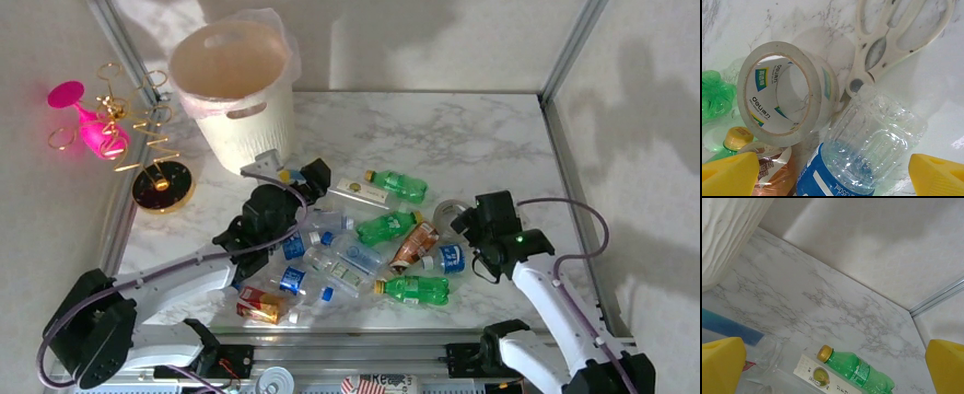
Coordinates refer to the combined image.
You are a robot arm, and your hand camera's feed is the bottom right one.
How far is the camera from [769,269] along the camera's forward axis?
0.407 metres

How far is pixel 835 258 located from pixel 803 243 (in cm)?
11.5

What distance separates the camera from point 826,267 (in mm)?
574

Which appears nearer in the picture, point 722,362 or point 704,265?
point 722,362

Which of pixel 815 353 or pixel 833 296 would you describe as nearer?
pixel 815 353

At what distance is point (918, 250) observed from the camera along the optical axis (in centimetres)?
58.6

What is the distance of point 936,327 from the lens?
75.3 centimetres

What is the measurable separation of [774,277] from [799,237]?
0.175 meters

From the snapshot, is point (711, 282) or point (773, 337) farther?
point (773, 337)

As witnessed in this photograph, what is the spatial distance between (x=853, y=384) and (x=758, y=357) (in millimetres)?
158

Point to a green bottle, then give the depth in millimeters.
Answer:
[858, 373], 323 millimeters

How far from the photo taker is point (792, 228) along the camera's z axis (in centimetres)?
49.3

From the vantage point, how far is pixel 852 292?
589 millimetres

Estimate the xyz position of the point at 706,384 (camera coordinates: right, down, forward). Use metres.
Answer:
(-0.049, 0.035, 0.071)

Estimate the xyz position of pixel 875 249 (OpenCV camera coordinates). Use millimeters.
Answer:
(135, -148, 568)

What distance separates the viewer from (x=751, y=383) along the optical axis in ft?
0.705

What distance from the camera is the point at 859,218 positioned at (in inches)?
19.10

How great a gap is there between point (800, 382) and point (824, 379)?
0.038 metres
